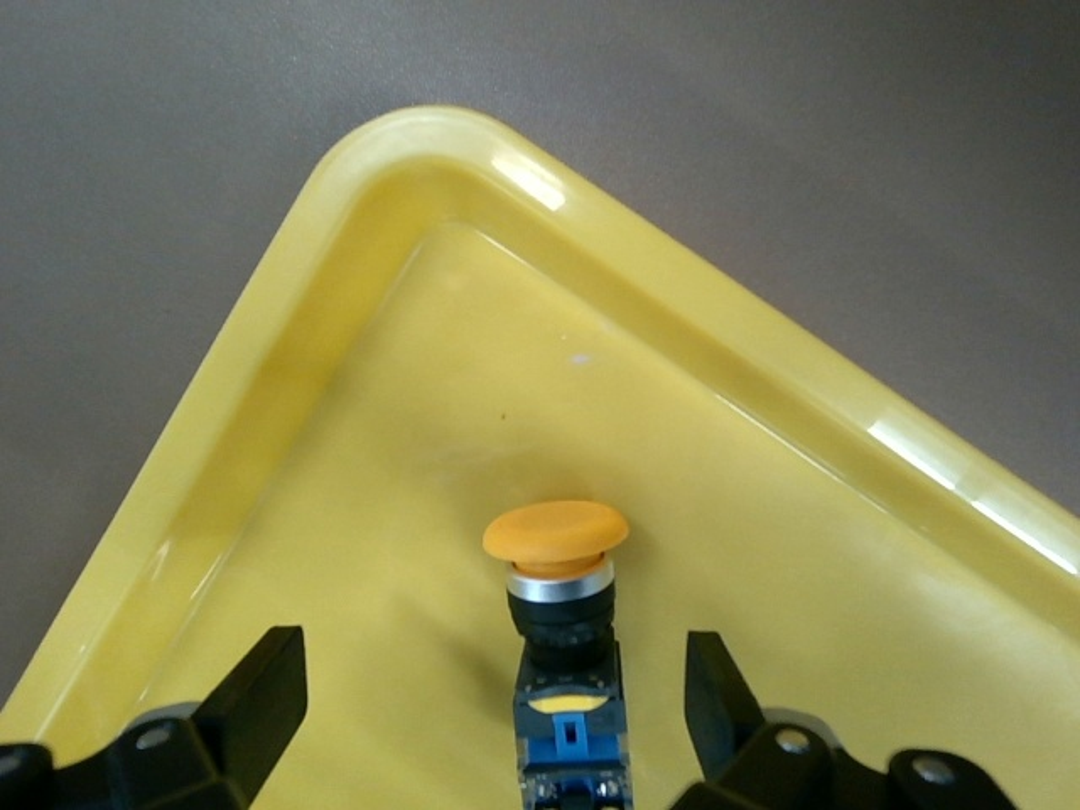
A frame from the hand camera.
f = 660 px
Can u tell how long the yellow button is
About 3.7 centimetres, I think.
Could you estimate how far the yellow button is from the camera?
About 16.9 centimetres.
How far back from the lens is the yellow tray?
Maybe 19.3 centimetres.
